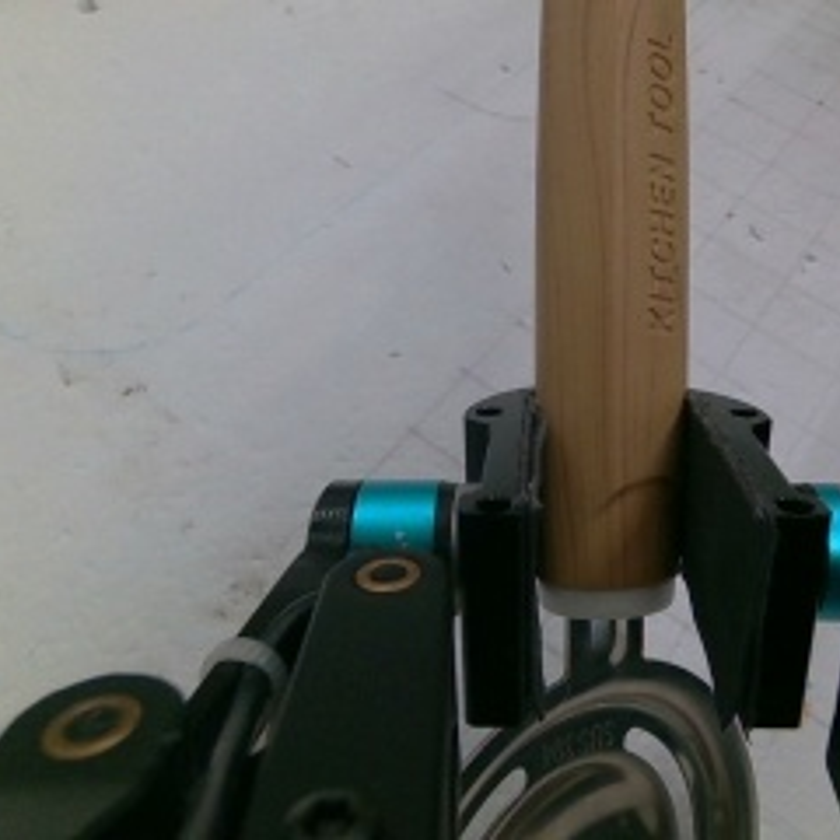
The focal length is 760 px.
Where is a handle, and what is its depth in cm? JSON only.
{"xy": [614, 131], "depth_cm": 8.6}
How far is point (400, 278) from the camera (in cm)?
19.1
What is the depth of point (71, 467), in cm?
15.6
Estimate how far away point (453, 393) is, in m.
0.17
